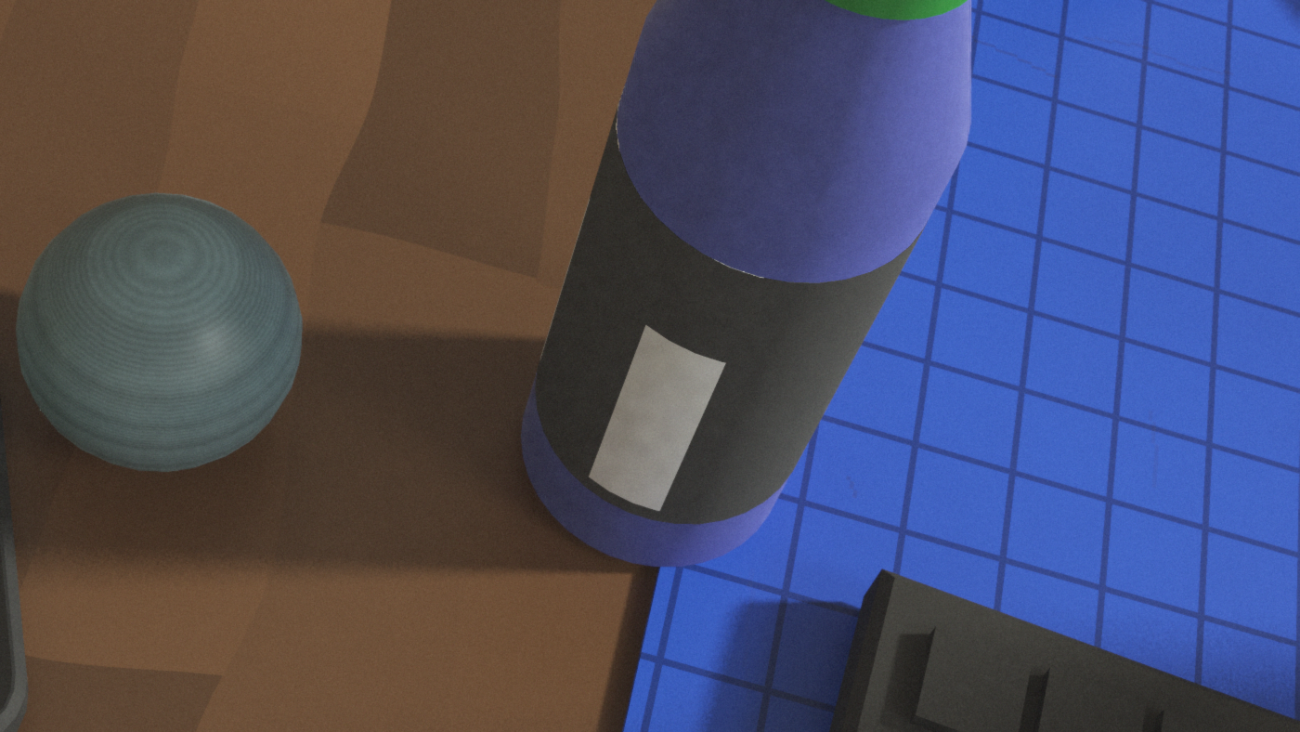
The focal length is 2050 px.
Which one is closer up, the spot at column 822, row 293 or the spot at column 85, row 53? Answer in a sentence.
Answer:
That's the spot at column 822, row 293.
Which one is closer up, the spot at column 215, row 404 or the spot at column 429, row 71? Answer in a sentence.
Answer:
That's the spot at column 215, row 404.
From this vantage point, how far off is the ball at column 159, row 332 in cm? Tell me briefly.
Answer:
29.5 cm from the camera.
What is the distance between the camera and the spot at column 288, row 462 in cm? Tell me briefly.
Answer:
Maybe 33.3 cm.
